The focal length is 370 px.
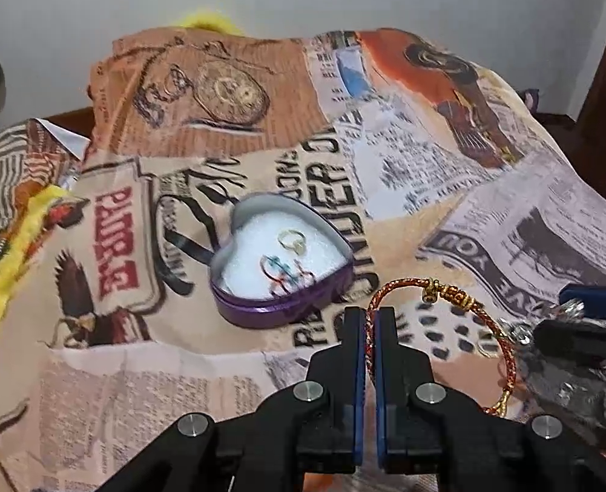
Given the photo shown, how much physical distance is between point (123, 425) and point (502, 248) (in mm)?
295

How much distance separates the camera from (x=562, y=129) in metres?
1.78

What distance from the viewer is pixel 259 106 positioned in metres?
0.56

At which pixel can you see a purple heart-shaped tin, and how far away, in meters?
(284,305), 0.238 meters

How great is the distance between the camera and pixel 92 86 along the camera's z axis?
0.48 meters

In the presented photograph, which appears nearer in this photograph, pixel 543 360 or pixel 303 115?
pixel 543 360

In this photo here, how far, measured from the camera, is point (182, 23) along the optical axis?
1151 millimetres

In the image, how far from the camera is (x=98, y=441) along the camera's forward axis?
178 millimetres

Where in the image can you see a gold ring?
(293, 239)

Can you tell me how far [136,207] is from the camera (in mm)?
302

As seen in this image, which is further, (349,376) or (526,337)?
(526,337)

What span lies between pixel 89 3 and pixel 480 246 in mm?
1478

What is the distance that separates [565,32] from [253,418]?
87.86 inches

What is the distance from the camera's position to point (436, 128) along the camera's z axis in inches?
18.20

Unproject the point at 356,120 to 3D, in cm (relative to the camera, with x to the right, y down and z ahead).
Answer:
(6.2, -15.2, 43.2)

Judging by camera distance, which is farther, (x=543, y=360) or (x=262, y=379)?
(x=262, y=379)

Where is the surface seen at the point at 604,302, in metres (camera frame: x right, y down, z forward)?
(0.142, 0.030, 0.134)

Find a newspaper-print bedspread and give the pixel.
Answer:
[493, 211]

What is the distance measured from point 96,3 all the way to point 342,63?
3.410ft

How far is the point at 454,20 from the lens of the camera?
1.31 m

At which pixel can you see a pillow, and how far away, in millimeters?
[226,90], 542 millimeters
